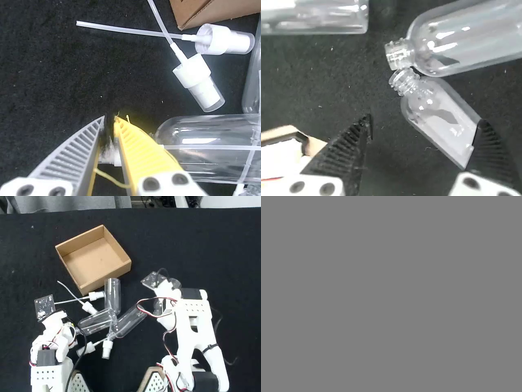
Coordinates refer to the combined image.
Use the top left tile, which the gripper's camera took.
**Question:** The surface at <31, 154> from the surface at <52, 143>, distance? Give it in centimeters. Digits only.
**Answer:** 1.6

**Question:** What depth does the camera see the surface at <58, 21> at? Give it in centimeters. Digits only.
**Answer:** 15.0

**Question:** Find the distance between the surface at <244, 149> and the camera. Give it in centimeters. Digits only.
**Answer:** 11.7

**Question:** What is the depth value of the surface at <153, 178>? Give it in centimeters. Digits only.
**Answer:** 7.8

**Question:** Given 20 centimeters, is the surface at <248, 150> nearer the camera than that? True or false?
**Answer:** true

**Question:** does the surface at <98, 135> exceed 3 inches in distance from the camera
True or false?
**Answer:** true

